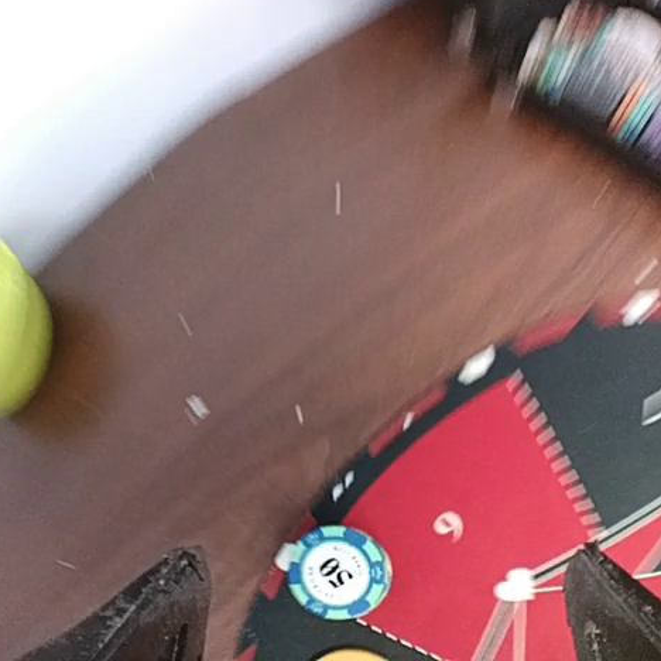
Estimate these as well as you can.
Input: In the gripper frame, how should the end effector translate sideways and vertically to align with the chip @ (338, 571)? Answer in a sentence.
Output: It's 20mm to the left and 73mm down in the gripper's frame.
